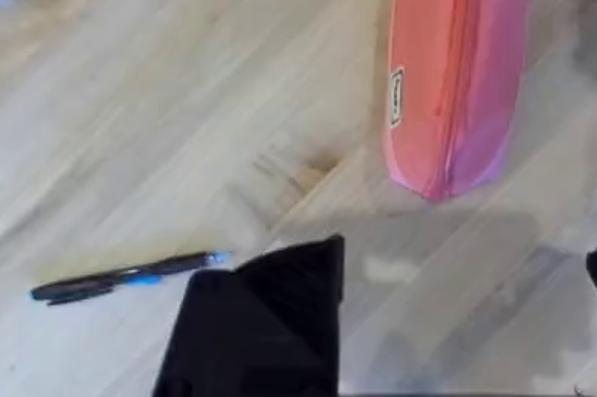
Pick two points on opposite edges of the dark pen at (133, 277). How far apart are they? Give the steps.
True size ≈ 14.5 cm
Endpoints: (32, 299), (228, 257)
Size in the image = √((228 - 32)² + (299 - 257)²) = 200 px
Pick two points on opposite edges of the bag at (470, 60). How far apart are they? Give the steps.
True size ≈ 7.7 cm
Endpoints: (391, 56), (522, 63)
Size in the image = √((522 - 391)² + (63 - 56)²) = 131 px
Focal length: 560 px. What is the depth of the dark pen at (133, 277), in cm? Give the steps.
Depth = focal length × true size / size in the image = 560 × 14.5 / 200 = 40.6 cm
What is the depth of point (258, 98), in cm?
39.5
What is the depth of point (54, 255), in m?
0.40
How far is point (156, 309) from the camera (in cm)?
39.1
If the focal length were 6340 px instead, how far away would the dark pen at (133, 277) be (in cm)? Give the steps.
Depth = focal length × true size / size in the image = 6340 × 14.5 / 200 = 459.6 cm
